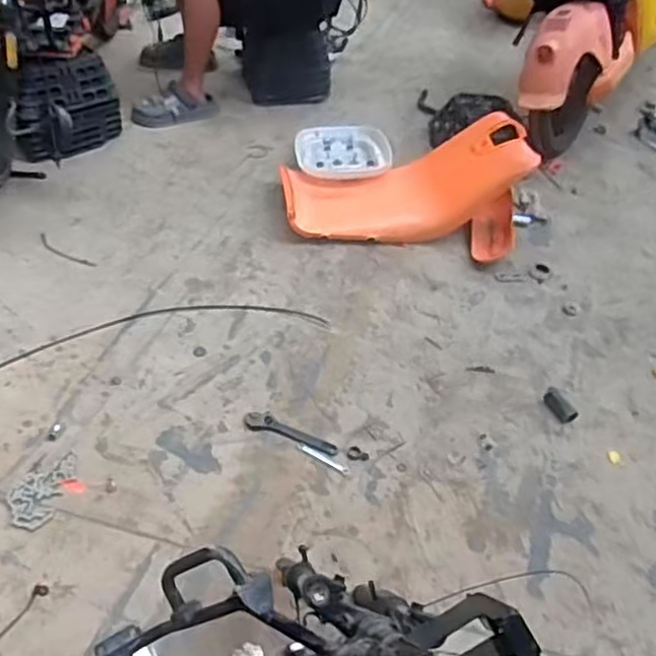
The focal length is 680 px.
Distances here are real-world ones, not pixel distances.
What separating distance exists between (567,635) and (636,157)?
5.203ft

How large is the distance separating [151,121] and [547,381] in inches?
55.19

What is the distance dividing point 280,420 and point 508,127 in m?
1.013

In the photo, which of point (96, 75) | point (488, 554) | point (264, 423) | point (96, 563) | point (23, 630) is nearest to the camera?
point (23, 630)

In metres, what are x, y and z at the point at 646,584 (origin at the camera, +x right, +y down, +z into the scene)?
(0.556, 0.454, 1.217)

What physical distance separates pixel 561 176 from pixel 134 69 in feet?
4.660

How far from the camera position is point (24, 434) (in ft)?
4.157

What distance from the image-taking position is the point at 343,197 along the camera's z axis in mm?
1834

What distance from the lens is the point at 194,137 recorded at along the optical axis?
2108 mm

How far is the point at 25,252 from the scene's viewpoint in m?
1.655

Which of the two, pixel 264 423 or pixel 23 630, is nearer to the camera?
pixel 23 630

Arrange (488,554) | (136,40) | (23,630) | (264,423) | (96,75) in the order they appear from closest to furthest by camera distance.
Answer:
(23,630), (488,554), (264,423), (96,75), (136,40)

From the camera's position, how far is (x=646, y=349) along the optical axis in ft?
5.442

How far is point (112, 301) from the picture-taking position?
5.112 ft

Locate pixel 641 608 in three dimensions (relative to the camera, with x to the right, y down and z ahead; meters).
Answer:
(0.530, 0.481, 1.174)

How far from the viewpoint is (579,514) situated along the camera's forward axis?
1307mm

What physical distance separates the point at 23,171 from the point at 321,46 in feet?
3.281

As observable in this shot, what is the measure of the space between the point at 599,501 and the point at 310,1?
5.215ft

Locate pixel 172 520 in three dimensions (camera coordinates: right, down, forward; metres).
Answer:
(-0.281, 0.347, 1.182)

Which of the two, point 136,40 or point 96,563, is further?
point 136,40

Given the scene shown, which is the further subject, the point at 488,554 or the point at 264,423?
the point at 264,423

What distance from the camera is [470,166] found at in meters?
1.869

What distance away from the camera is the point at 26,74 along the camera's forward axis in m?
1.759
